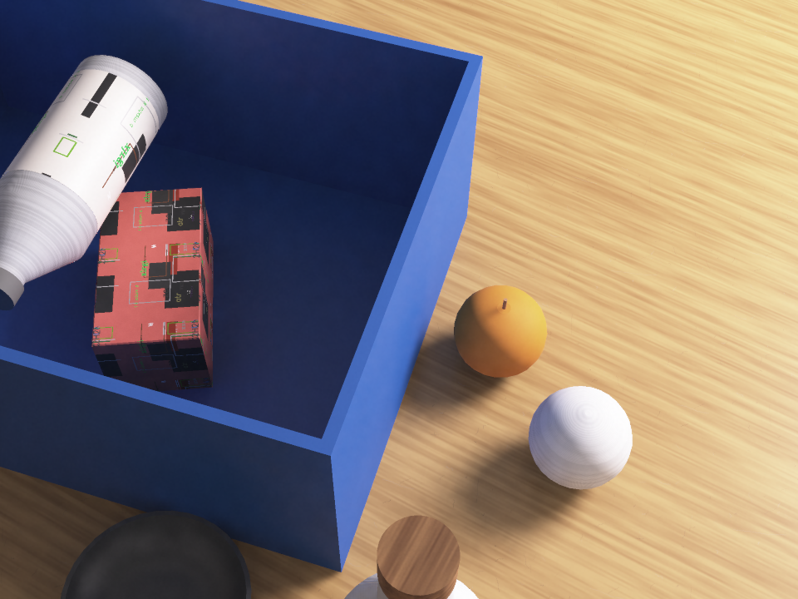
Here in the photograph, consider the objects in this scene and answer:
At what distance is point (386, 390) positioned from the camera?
2.273 feet

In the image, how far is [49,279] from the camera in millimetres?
824

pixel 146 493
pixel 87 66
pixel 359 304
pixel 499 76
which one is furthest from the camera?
pixel 499 76

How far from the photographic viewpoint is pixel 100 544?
0.69 m

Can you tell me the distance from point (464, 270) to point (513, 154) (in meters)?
0.12

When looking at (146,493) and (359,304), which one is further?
(359,304)

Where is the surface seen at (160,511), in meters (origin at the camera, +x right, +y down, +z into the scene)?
(-0.151, 0.134, 0.700)

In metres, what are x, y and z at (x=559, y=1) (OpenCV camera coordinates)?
(0.145, -0.269, 1.002)

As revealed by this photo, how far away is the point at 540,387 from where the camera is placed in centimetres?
78.1

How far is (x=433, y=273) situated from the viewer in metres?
0.76

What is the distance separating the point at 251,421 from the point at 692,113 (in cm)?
52.6

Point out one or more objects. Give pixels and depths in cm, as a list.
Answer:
- box (155, 291): 73.9 cm

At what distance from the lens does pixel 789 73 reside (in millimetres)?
954

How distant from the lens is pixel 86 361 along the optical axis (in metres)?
0.79

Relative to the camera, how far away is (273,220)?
0.86m

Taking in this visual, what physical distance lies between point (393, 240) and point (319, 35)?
0.17 metres

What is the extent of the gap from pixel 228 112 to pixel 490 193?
213mm

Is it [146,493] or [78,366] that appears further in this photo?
[78,366]
